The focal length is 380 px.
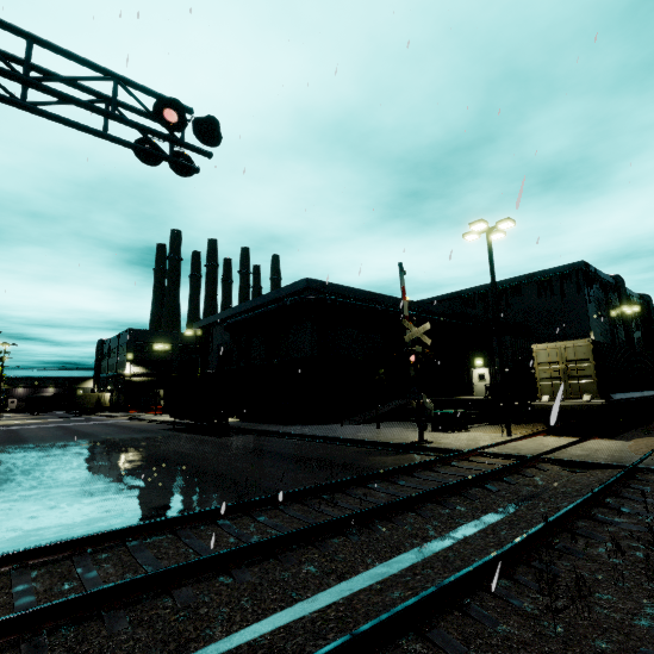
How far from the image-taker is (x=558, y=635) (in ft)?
11.4

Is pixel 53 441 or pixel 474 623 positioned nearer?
pixel 474 623

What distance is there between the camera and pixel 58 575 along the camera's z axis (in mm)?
5250

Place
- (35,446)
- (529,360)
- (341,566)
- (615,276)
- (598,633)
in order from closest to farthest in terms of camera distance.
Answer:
(598,633), (341,566), (35,446), (529,360), (615,276)

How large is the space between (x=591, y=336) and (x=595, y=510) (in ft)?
133

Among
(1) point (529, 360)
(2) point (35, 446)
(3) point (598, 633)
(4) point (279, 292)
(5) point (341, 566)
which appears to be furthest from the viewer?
(1) point (529, 360)

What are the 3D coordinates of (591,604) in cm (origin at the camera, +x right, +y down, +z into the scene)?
(282, 295, 393)

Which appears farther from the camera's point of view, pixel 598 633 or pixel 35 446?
pixel 35 446

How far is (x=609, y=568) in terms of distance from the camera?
4.67 metres

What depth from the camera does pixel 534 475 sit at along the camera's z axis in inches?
384

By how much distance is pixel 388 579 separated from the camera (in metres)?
4.86

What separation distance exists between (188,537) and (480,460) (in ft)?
29.9

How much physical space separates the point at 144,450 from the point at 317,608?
54.4 feet

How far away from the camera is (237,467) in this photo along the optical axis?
43.2 feet

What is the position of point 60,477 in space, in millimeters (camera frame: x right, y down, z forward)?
(-8555, 4850, 12722)

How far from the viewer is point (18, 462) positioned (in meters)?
16.1

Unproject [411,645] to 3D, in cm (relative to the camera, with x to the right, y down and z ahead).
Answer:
(77, 289, 343)

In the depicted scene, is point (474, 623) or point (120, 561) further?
point (120, 561)

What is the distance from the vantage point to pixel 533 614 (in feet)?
12.5

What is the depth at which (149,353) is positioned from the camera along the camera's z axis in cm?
7274

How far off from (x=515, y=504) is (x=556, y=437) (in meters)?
9.83

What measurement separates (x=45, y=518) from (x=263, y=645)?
6.98 meters

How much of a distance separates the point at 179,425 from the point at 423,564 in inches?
1275
